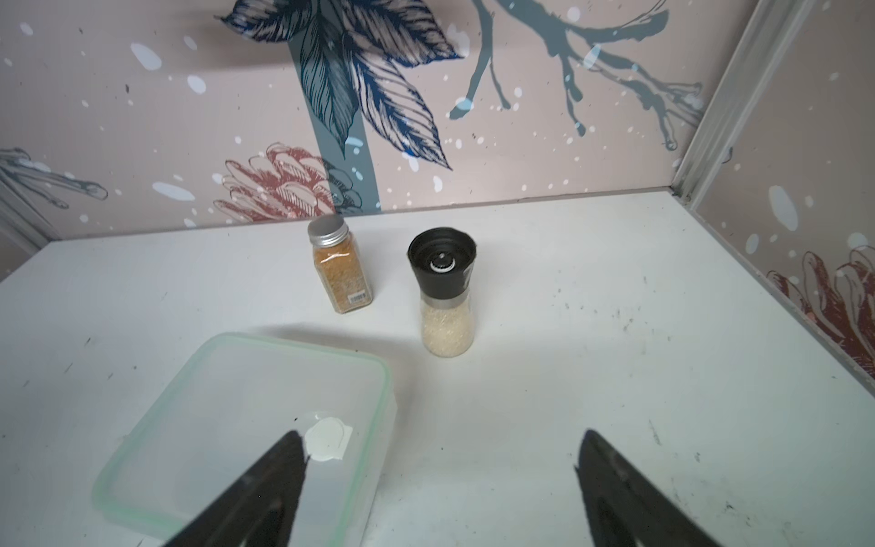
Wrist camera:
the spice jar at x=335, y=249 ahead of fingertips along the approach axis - 268 mm
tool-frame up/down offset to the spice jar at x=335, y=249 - Down by 51 mm
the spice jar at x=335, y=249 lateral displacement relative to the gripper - Left by 121 mm
